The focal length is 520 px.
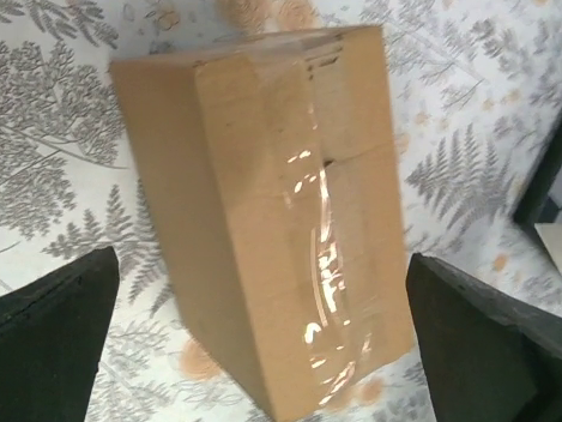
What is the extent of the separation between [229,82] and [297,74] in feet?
0.100

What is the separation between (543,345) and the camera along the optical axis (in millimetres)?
81

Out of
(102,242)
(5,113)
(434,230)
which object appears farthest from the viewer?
(434,230)

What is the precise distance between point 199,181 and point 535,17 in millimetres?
419

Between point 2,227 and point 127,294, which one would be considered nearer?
point 2,227

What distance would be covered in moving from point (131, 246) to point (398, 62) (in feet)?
0.806

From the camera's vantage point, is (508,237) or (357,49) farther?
(508,237)

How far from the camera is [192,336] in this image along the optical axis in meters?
0.335

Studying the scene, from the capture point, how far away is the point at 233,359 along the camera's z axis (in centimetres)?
27.2

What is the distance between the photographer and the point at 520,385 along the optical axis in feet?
0.281

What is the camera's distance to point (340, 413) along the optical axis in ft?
1.519

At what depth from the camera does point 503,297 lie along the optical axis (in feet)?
0.354

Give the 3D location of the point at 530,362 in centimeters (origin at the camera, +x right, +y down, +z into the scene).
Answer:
(3.9, 2.4, 8.3)

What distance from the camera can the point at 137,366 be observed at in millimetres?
337

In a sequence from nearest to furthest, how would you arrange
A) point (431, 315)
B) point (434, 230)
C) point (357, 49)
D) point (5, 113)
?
point (431, 315)
point (357, 49)
point (5, 113)
point (434, 230)

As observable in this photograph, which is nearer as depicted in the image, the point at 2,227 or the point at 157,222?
the point at 2,227

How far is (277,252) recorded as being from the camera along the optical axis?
8.90 inches

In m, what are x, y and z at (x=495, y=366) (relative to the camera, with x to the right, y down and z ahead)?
(0.039, 0.028, 0.095)

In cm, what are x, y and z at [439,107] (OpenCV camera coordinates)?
(13.4, -8.9, 44.0)

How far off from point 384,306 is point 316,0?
210 mm

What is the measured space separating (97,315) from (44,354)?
3.2cm

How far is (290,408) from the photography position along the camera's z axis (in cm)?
25.3

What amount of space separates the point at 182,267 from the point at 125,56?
12.4cm
